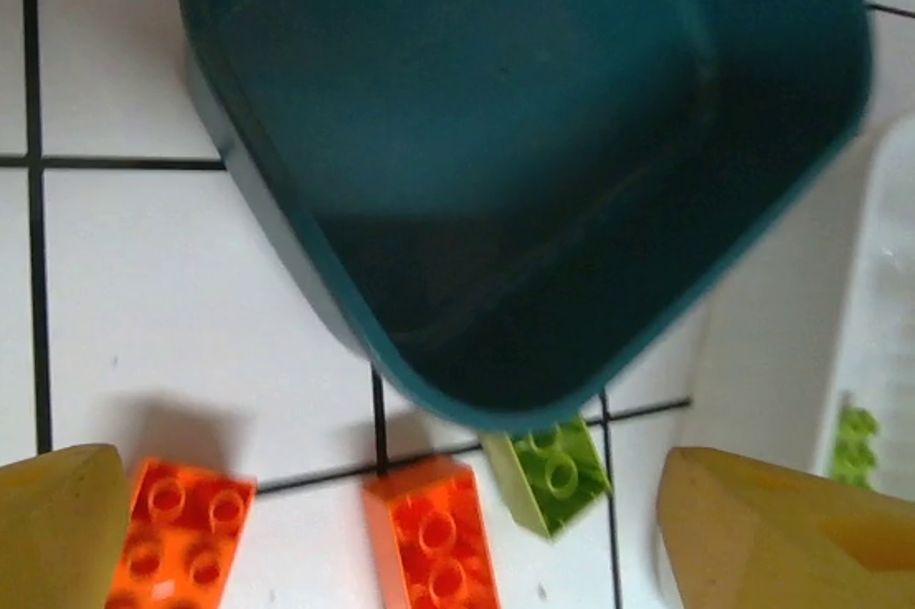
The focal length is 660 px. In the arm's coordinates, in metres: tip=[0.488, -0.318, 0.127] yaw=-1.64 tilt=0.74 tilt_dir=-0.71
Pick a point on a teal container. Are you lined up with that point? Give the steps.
Teal container: at (519, 121)
Where the gripper would land if lowered straight down: (208, 392)
Gap right in the picture ≈ 0.113 m
Gap up in the picture ≈ 0.095 m
Picture right, in the arm's axes = (cos(yaw), sin(yaw)) = (cos(-1.64), sin(-1.64)) = (-0.069, -0.998)
Picture up, in the arm's axes = (-sin(yaw), cos(yaw)) = (0.998, -0.069)
Move = gap right × picture right + gap up × picture up = 0.113 × (-0.069, -0.998) + 0.095 × (0.998, -0.069) = (0.087, -0.119) m
Goal = tip + move = (0.488, -0.318) + (0.087, -0.119) = (0.575, -0.437) m
Length of the move = √(0.087² + (-0.119)²) = 0.147 m
Lined up (within 0.02 m)? 0.147 ≥ 0.02, so no
